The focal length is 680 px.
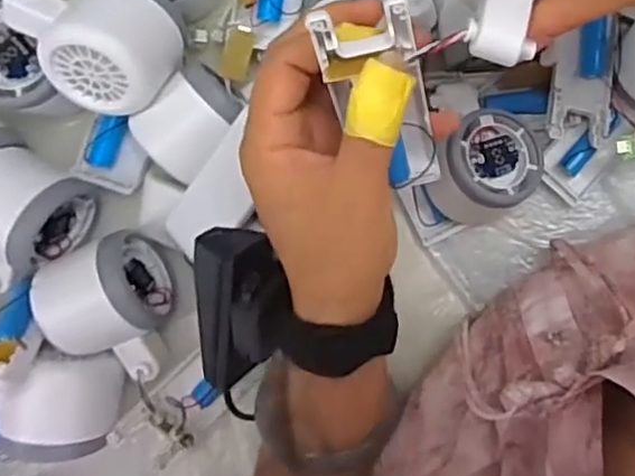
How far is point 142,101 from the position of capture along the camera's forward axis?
0.395 m

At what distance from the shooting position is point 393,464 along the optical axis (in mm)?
349

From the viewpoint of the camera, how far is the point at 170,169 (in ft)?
1.341

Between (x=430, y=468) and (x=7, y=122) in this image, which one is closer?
(x=430, y=468)

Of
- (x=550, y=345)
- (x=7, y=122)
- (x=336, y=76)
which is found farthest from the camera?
(x=7, y=122)

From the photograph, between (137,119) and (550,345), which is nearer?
(550,345)

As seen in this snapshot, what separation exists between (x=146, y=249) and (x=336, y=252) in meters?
0.185

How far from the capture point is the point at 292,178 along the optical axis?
11.28 inches

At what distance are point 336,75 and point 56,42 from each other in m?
0.175

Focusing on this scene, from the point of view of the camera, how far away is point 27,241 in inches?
16.48

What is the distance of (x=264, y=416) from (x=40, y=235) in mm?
163

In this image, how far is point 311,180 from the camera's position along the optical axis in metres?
0.283

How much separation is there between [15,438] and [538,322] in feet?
0.954

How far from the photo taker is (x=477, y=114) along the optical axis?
0.376 m

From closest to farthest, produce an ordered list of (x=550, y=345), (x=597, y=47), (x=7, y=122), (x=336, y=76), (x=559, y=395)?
(x=336, y=76) → (x=559, y=395) → (x=550, y=345) → (x=597, y=47) → (x=7, y=122)

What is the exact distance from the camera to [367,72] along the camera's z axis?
10.13 inches

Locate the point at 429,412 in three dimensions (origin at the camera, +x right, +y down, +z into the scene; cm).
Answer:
(6.0, 9.1, 36.2)

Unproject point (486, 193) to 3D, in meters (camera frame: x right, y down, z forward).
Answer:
(0.094, -0.024, 0.369)

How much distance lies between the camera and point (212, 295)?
330 mm

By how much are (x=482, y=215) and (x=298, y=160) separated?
17.8cm

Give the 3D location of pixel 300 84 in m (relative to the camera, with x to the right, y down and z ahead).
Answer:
(-0.006, -0.063, 0.286)

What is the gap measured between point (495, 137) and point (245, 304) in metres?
0.167
